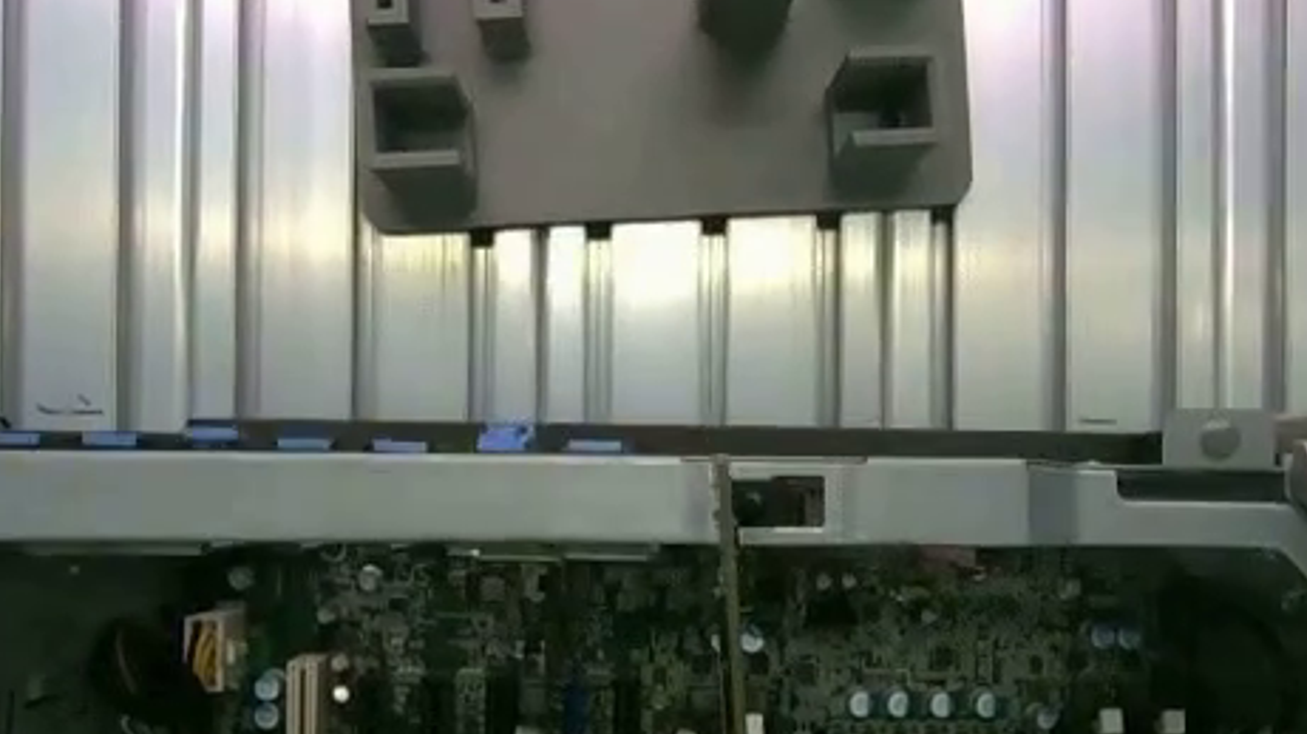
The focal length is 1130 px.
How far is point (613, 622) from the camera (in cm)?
36.6
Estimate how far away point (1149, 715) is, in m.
0.359
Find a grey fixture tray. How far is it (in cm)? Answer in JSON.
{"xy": [630, 111], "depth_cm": 37.8}
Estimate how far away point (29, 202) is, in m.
0.377
